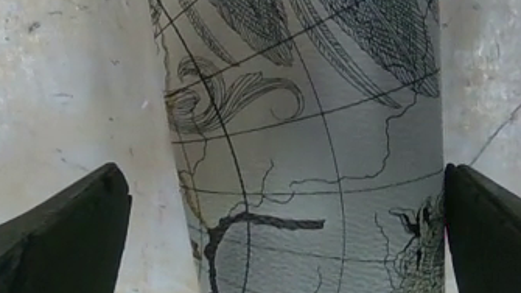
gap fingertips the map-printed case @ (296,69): 3.9 centimeters
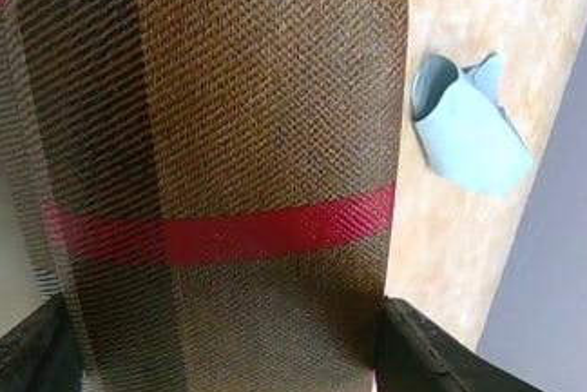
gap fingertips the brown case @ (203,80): 6.1 centimeters
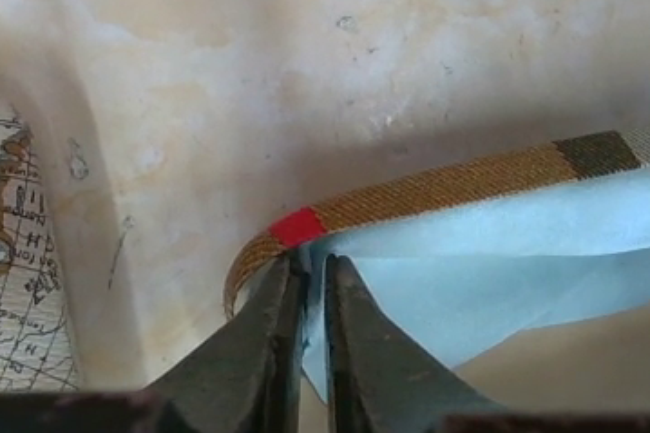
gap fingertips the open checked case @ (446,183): 3.5 centimeters
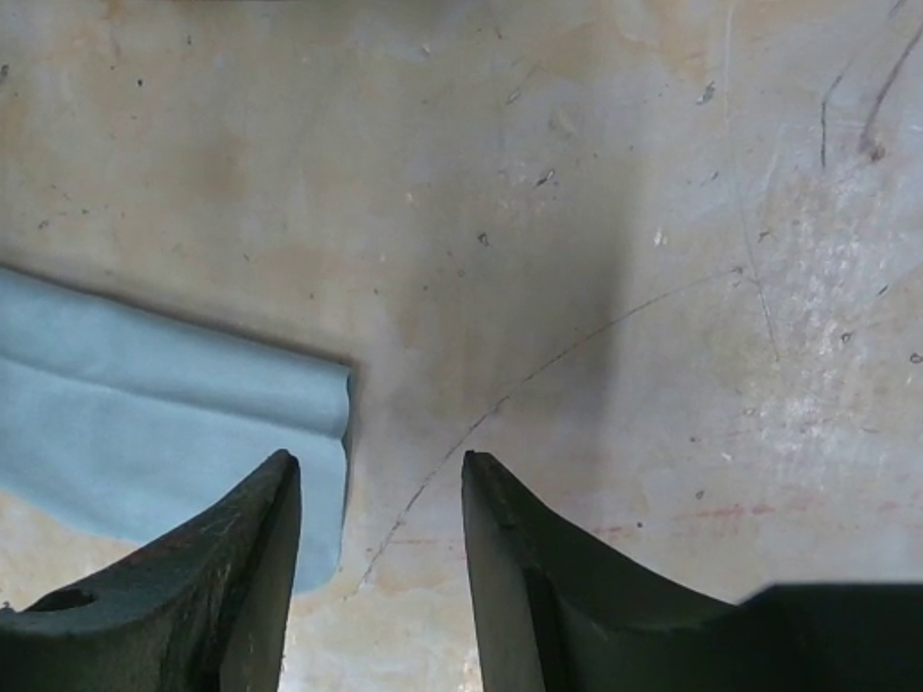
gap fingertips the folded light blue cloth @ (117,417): 8.7 centimeters
